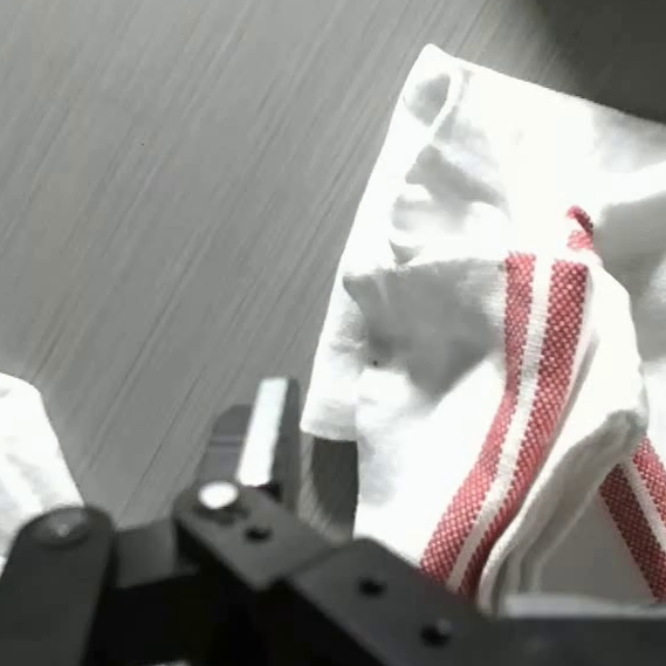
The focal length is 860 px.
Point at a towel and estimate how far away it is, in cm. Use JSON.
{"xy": [501, 446], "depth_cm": 25.0}
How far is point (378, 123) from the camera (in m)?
0.308
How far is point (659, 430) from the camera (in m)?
0.311
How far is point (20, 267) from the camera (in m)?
0.311
